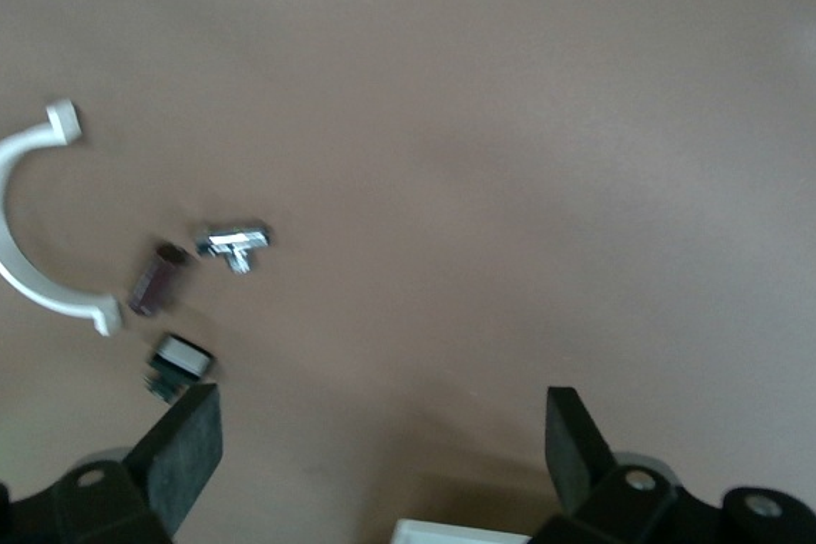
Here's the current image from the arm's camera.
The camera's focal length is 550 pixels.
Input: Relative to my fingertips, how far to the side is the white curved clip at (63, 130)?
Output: 26.5 centimeters to the left
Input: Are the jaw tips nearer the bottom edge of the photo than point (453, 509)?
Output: no
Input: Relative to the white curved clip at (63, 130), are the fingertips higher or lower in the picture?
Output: lower
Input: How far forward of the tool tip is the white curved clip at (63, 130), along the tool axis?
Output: 27.0 centimeters
